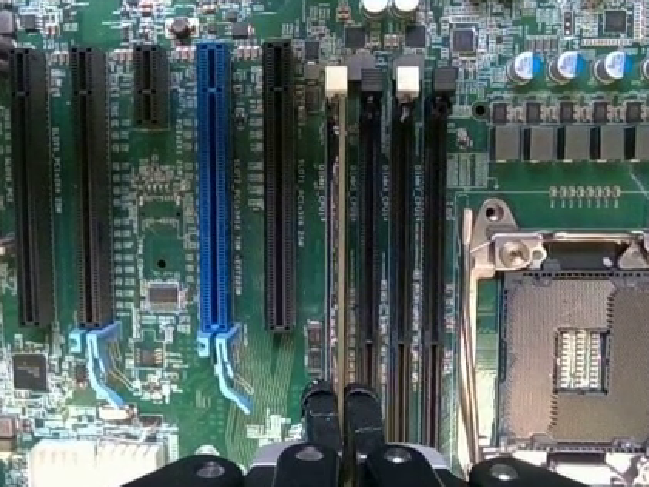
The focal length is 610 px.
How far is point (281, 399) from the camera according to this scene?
203 millimetres

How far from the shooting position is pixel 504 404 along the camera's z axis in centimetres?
20.0

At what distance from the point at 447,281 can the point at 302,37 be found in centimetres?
9.0

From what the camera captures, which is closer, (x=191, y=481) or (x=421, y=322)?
(x=191, y=481)

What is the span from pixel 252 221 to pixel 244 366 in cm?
4.8

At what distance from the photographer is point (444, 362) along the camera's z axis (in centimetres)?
19.9

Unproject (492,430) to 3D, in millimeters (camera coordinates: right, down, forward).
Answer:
(54, 60, 201)

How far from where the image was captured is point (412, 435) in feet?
0.659

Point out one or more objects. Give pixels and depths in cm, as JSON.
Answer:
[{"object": "main board", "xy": [165, 238], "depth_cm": 19.8}, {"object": "square chip socket", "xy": [580, 361], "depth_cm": 19.9}]

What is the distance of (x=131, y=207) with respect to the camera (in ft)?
0.647

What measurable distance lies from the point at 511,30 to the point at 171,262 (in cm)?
13.1

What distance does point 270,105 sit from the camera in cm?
18.9

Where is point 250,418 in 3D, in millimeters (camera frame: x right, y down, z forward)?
(-25, 59, 204)

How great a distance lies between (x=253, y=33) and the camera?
19.1 centimetres

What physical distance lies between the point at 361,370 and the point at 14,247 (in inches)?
4.75

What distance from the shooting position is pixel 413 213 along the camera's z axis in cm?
19.4
